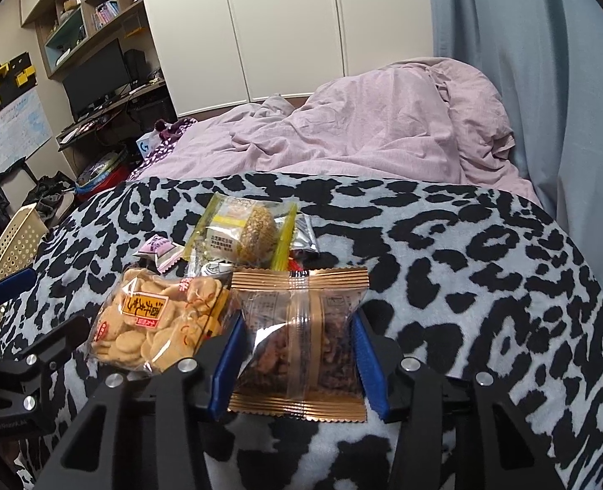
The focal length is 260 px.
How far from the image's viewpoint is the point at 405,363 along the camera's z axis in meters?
0.072

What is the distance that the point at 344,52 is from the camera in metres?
0.845

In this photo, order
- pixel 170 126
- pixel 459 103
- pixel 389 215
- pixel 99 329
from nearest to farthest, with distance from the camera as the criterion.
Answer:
pixel 99 329 < pixel 389 215 < pixel 459 103 < pixel 170 126

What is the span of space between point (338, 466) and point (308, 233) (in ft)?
0.472

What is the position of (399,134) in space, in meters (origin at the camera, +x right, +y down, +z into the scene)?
(0.219, -0.248, 0.512)

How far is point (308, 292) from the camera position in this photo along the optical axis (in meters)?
0.112

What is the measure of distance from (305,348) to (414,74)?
2.627 feet

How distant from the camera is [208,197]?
234mm

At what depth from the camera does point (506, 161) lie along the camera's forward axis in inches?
20.35

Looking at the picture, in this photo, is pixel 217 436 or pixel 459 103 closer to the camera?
pixel 217 436

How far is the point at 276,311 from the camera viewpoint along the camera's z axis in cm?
10.7

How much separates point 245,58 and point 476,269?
1.208m

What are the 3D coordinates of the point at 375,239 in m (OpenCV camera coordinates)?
(0.051, -0.004, 0.176)

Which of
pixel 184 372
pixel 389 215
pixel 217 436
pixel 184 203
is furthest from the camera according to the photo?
pixel 184 203

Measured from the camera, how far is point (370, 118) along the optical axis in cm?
59.0

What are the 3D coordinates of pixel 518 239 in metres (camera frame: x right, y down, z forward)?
(0.176, -0.005, 0.155)

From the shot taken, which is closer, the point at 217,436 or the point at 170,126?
the point at 217,436

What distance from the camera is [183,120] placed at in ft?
3.829

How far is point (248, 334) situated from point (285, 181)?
0.166 m

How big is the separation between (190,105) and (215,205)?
4.269 feet

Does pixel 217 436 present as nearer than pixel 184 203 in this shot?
Yes

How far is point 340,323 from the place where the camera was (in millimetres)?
106

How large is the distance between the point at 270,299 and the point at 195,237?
0.272ft
